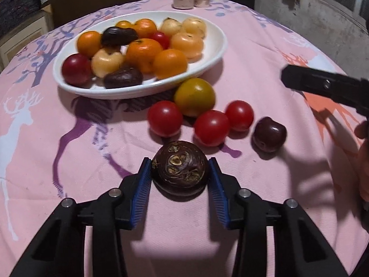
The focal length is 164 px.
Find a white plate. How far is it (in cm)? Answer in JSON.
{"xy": [218, 53], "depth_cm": 16.9}
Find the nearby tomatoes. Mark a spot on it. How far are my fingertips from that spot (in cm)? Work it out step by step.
Where the fingertips would meet: pixel (178, 164), depth ≈ 13.1 cm
Nearby tomatoes: pixel (212, 127), depth ≈ 12.5 cm
Ahead = object depth - fingertip depth = 12.5 - 13.1 = -0.6 cm
Right of the fingertips ≈ 2.6 cm
Down from the fingertips ≈ -3.0 cm
Straight-line distance = √(ahead² + right² + down²) = √((-0.6)² + 2.6² + (-3.0)²) = 4.0 cm
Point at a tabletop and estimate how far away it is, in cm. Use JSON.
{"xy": [49, 159], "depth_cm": 12.5}
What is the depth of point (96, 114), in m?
0.159
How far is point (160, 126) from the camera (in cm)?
13.0
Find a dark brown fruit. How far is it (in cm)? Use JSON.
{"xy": [180, 167], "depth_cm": 10.5}
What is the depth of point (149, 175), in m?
0.112
